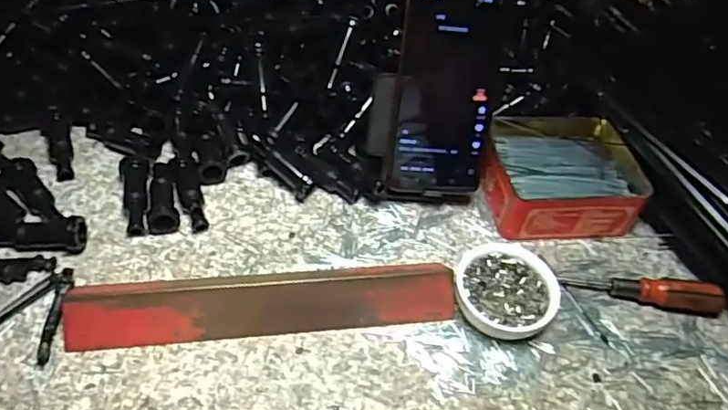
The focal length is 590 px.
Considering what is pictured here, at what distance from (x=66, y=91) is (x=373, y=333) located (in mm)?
355

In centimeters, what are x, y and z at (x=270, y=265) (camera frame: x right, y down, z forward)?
(-7.0, 4.5, 44.5)

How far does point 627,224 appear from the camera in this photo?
1.616 feet

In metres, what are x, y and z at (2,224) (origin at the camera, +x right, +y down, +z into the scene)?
(-0.257, 0.014, 0.419)

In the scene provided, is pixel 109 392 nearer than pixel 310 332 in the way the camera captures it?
Yes

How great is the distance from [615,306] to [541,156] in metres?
0.143

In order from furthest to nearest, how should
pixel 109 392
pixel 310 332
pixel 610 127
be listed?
pixel 610 127 → pixel 310 332 → pixel 109 392

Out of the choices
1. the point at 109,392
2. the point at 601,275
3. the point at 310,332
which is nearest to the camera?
the point at 109,392

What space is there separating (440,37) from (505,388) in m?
0.253

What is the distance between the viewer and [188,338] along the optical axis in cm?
39.2

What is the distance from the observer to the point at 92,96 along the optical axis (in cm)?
54.1

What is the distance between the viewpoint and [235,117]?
528 mm

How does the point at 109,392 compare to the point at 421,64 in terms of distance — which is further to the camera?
the point at 421,64

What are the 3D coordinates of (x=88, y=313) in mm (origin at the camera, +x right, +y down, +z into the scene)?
(-178, 70, 383)

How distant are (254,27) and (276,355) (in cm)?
29.3

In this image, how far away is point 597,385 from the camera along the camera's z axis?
1.336 ft

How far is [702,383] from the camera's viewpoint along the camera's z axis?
41.7 cm

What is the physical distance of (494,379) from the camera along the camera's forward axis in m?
0.402

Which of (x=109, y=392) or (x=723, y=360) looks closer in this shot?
(x=109, y=392)

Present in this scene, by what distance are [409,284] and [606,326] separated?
152 millimetres

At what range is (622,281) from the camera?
458 millimetres

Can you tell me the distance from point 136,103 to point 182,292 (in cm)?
21.6

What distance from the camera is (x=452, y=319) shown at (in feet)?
1.408
